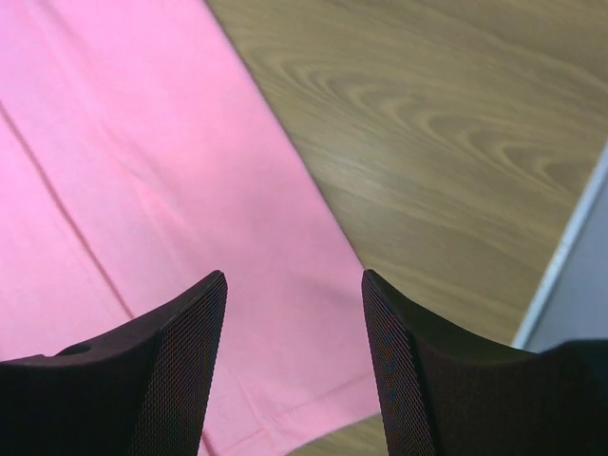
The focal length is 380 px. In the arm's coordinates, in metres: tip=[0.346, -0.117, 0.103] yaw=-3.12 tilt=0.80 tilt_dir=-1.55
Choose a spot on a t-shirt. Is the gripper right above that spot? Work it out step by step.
T-shirt: at (142, 171)
Where the gripper would land: (297, 250)
Gap right in the image ≈ -0.095 m
Gap up in the image ≈ 0.050 m
Image right, in the arm's axes = (cos(yaw), sin(yaw)) = (cos(-3.12), sin(-3.12)) = (-1.000, -0.022)
Image up, in the arm's axes = (-sin(yaw), cos(yaw)) = (0.022, -1.000)
Move = gap right × image right + gap up × image up = -0.095 × (-1.000, -0.022) + 0.050 × (0.022, -1.000) = (0.096, -0.048) m
New position = tip + move = (0.346, -0.117) + (0.096, -0.048) = (0.442, -0.165) m
Length of the move = √(0.096² + (-0.048)²) = 0.107 m
Lined up (within 0.02 m)? 0.107 ≥ 0.02, so no
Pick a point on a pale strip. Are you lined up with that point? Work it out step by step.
Pale strip: at (570, 247)
Where the gripper would land: (297, 250)
Gap right in the image ≈ 0.173 m
Gap up in the image ≈ 0.000 m
Image right, in the arm's axes = (cos(yaw), sin(yaw)) = (cos(-3.12), sin(-3.12)) = (-1.000, -0.022)
Image up, in the arm's axes = (-sin(yaw), cos(yaw)) = (0.022, -1.000)
Move = gap right × image right + gap up × image up = 0.173 × (-1.000, -0.022) + 0.000 × (0.022, -1.000) = (-0.173, -0.004) m
New position = tip + move = (0.346, -0.117) + (-0.173, -0.004) = (0.173, -0.121) m
Length of the move = √((-0.173)² + (-0.004)²) = 0.173 m
Lined up (within 0.02 m)? 0.173 ≥ 0.02, so no
